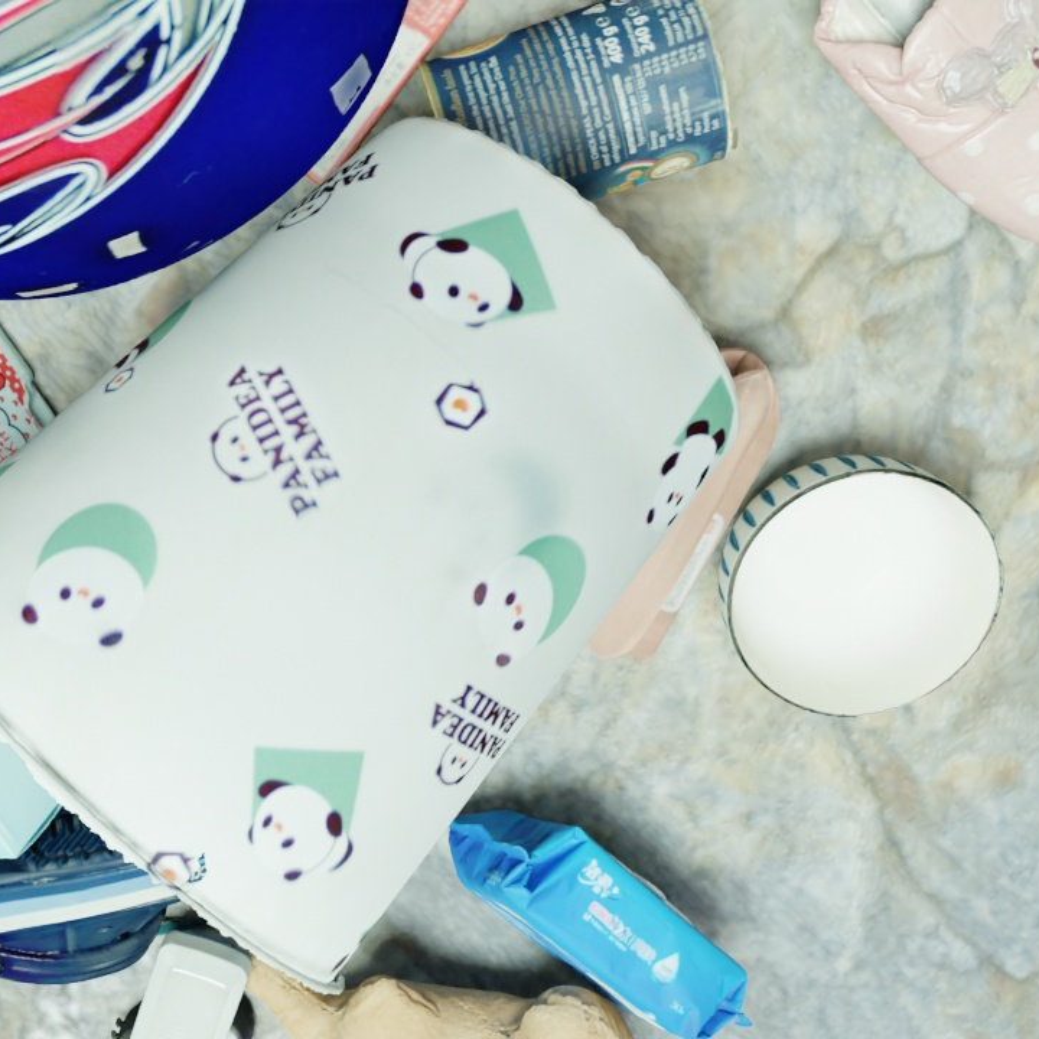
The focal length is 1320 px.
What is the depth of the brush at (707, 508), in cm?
58.9
